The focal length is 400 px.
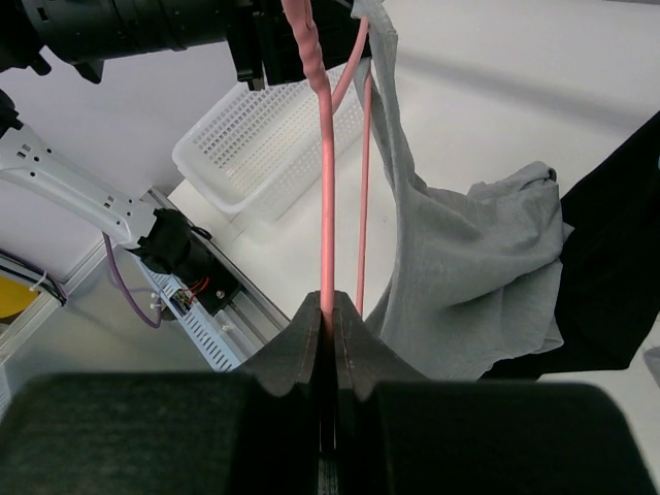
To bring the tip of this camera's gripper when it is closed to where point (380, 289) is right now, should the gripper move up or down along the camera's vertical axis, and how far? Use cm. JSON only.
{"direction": "down", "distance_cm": 3.2}

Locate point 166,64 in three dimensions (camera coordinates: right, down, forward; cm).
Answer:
(-32.1, -36.8, 77.9)

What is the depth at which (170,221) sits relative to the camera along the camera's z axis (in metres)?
0.591

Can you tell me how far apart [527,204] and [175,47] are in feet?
1.322

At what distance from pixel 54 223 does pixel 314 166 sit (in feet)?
1.823

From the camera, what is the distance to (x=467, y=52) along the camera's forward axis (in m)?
0.703

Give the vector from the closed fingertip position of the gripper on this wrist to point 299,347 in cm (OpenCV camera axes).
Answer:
(-0.6, 0.4, -5.7)

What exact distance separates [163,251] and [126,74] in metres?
0.395

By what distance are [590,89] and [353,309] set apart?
629mm

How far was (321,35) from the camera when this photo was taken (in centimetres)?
25.9

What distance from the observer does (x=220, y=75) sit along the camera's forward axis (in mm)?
856

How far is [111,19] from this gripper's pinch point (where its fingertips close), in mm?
213

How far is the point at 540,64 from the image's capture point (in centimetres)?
62.6

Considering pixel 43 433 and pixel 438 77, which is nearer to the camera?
pixel 43 433

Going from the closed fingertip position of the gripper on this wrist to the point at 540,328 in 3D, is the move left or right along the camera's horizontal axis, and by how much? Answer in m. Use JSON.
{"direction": "right", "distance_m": 0.220}

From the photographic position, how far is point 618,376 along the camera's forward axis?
0.399 metres

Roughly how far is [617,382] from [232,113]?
2.349 ft

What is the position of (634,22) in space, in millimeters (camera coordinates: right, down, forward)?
(451, -342, 594)

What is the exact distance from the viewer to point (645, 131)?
42.6 centimetres

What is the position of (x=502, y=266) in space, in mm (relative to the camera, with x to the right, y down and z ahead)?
(178, 14, 416)

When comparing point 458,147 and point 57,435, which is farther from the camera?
point 458,147

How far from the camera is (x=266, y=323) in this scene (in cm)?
59.5

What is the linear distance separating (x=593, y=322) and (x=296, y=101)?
649mm

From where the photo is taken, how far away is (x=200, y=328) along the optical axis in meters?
0.644

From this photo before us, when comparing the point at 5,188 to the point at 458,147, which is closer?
the point at 458,147

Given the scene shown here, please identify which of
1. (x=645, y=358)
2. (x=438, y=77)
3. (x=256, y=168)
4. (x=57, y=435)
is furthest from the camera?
(x=256, y=168)

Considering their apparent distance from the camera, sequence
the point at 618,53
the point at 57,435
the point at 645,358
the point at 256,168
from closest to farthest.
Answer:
the point at 57,435
the point at 645,358
the point at 618,53
the point at 256,168
